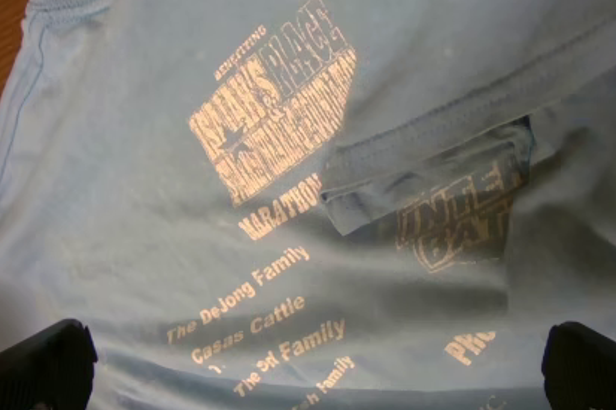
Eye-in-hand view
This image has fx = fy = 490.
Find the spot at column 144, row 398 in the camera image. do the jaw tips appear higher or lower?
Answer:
higher
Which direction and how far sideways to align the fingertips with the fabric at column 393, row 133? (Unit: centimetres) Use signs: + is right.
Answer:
3.0
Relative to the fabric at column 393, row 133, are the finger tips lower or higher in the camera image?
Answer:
lower
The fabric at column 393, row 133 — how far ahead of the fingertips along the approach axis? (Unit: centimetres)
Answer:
11.5
